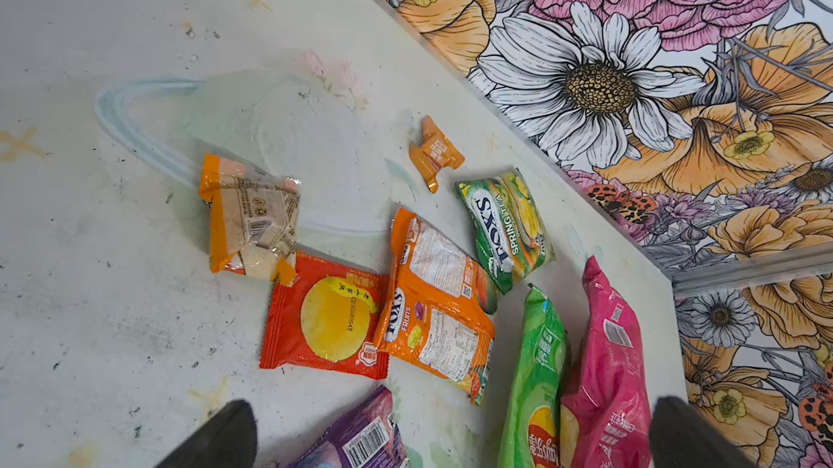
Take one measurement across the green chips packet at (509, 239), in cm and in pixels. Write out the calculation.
True size ~ 12.3 cm
Edges: (488, 178), (523, 278)
Apparent size = sqrt((523 - 488)**2 + (278 - 178)**2) = 106 px
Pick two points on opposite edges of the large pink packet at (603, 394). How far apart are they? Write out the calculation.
True size ~ 9.6 cm
Edges: (562, 394), (646, 394)
Apparent size = 646 - 562 = 84 px
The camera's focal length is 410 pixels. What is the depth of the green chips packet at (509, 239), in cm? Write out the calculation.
Depth = focal length * true size / apparent size = 410 * 12.3 / 106 = 47.6 cm
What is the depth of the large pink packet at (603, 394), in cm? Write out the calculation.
Depth = focal length * true size / apparent size = 410 * 9.6 / 84 = 46.9 cm
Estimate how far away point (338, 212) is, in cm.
37.8
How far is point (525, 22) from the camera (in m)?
0.54
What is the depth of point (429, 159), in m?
0.46
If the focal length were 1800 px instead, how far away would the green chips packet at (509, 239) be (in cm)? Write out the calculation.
Depth = focal length * true size / apparent size = 1800 * 12.3 / 106 = 208.9 cm
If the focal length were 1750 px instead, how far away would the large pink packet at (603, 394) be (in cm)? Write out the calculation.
Depth = focal length * true size / apparent size = 1750 * 9.6 / 84 = 200.0 cm
